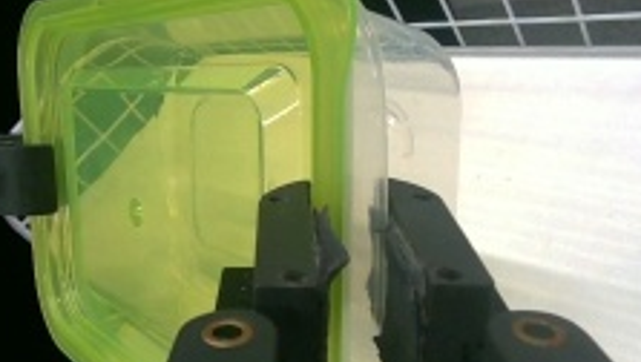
The depth of the spot at <513, 360> is 6cm.
The depth offset of the spot at <343, 337> relative to the spot at <306, 274> is 2cm.
Weighing the spot at <237, 12> against the spot at <240, 351> for camera distance, the nearer is the spot at <240, 351>.
Seen from the camera, the spot at <314, 239> lies at a depth of 9cm.
From the viewpoint of this photo, the spot at <251, 58> is 18cm away.
A straight line from the spot at <306, 274> to the spot at <251, 58> would be 11cm long.
